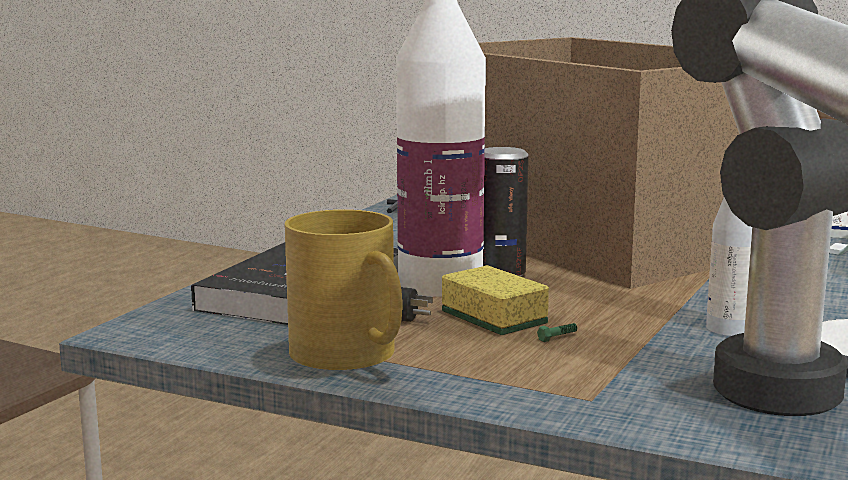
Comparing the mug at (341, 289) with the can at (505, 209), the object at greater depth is the can.
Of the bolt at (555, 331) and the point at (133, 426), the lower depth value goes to the bolt at (555, 331).
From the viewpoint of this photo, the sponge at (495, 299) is 98 centimetres away.
